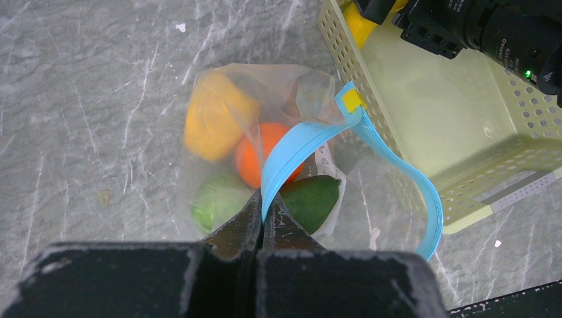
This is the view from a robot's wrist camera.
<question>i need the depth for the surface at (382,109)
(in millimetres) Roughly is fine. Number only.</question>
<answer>285</answer>
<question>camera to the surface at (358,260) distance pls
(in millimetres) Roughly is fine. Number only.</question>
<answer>33</answer>
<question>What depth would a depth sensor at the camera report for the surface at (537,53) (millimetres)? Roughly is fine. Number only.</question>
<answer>163</answer>
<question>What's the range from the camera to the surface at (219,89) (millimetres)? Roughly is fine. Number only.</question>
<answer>290</answer>
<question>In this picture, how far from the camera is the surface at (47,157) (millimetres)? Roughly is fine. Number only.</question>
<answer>336</answer>
